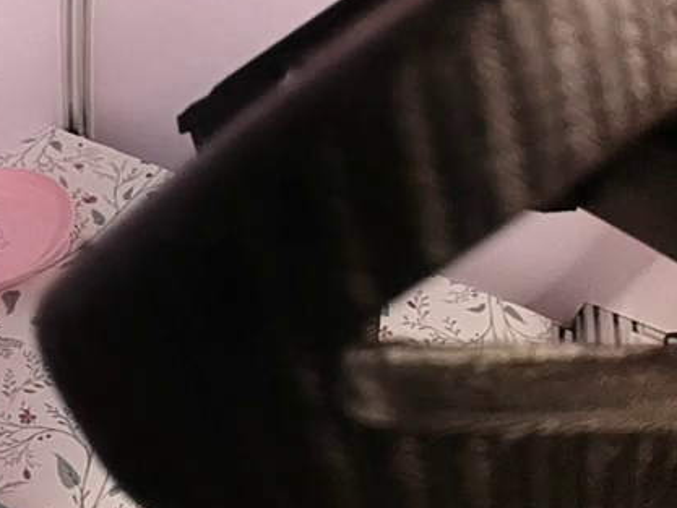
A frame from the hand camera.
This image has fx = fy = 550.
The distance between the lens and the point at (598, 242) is 23.6 in.
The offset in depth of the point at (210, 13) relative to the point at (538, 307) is -3.7 in.
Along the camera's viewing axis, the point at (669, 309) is 24.2 in out.
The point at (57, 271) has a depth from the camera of 19.4 in.
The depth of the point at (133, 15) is 24.1 in.
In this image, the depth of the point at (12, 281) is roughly 18.0 in.
